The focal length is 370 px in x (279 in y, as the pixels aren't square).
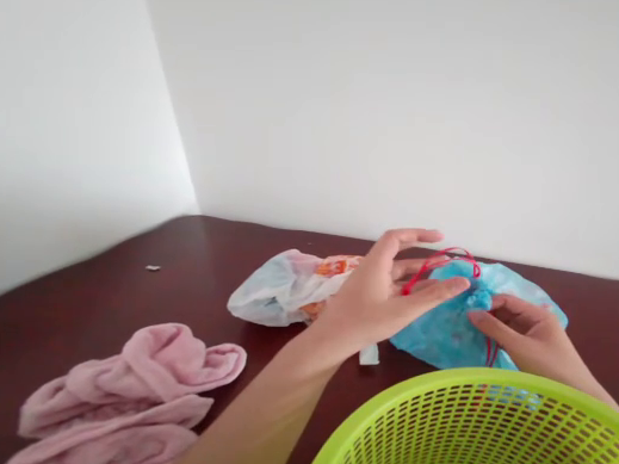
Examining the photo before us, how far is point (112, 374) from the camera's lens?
47.5 centimetres

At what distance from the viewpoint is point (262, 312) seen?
57.6 centimetres

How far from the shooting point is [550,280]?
2.554ft

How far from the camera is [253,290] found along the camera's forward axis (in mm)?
590

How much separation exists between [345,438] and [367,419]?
0.072ft

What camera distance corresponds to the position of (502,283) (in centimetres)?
49.3

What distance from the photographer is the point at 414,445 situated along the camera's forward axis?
309mm

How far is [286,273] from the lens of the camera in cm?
60.2

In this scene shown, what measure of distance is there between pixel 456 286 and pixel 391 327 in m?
0.075

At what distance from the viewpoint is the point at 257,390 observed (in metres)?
0.312

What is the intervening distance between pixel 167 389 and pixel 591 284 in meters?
0.859

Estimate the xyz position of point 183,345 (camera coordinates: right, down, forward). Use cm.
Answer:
(-15.0, 19.3, 52.6)

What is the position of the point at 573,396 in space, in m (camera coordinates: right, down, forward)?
(0.202, 0.174, 0.238)

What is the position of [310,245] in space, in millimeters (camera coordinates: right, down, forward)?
(11, 46, 917)

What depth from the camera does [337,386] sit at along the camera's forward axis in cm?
54.1
